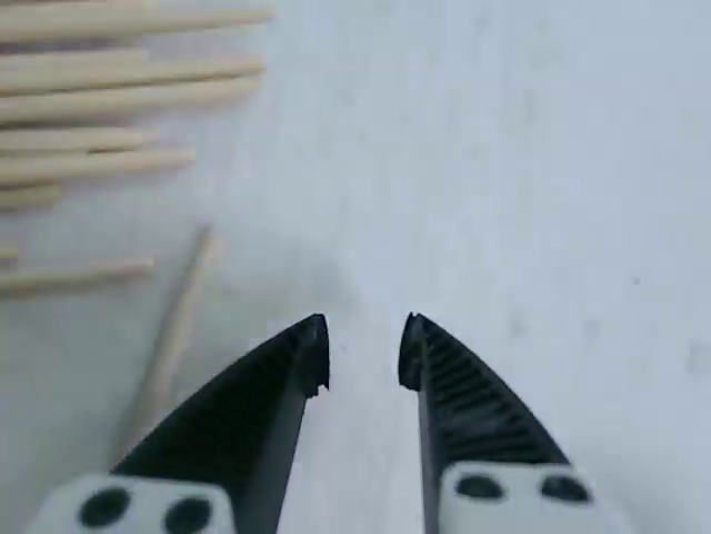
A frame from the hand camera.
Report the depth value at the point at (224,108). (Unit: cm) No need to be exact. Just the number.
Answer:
15
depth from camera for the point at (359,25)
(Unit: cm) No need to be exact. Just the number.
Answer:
16
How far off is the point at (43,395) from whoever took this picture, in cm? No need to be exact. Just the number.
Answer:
13
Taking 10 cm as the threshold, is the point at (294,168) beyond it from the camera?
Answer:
Yes.
